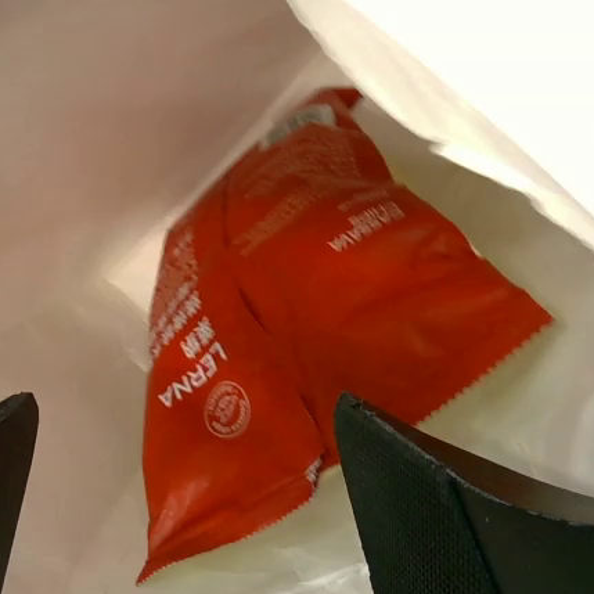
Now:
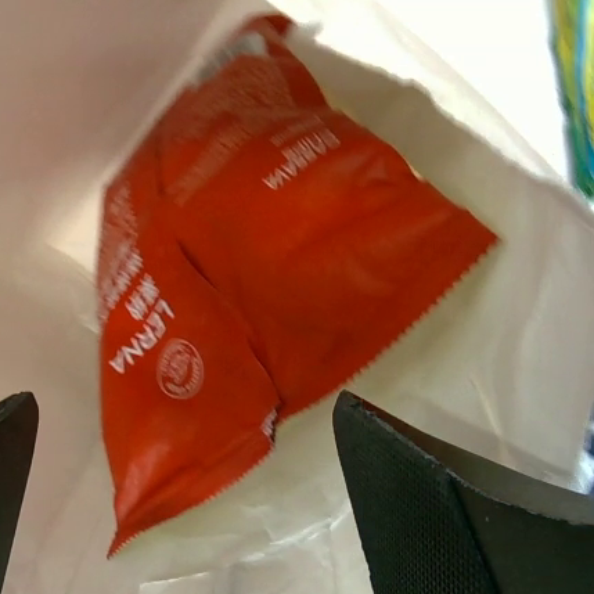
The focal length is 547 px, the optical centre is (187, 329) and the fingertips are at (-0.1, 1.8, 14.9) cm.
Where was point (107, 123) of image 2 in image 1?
[177, 173]
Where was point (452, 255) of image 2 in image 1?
[506, 331]
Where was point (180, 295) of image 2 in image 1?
[235, 340]
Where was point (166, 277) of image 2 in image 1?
[223, 321]
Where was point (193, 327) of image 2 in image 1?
[244, 371]
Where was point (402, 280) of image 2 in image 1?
[456, 348]
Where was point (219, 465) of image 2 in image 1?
[258, 506]
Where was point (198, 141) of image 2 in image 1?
[266, 200]
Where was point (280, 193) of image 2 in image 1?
[343, 255]
